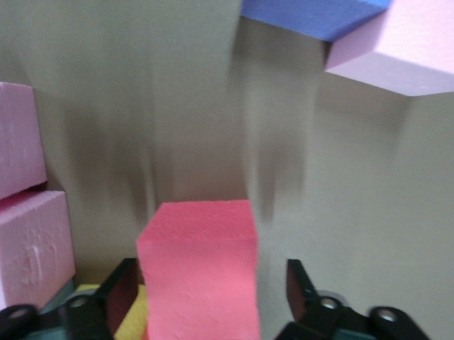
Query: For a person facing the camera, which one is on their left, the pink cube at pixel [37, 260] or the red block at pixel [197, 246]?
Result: the red block
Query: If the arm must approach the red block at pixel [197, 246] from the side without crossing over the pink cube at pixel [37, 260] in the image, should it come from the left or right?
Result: right
